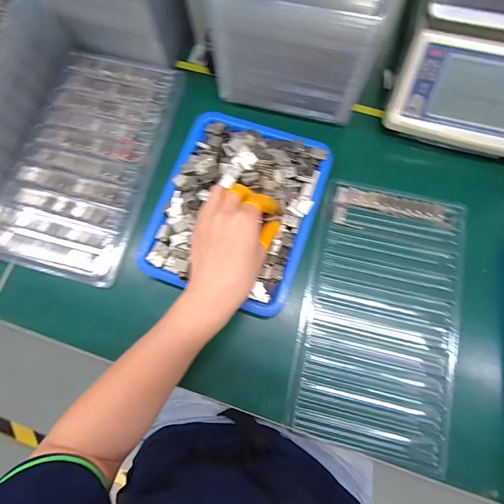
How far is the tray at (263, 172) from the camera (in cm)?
36.7
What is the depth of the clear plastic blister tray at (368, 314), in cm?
36.0
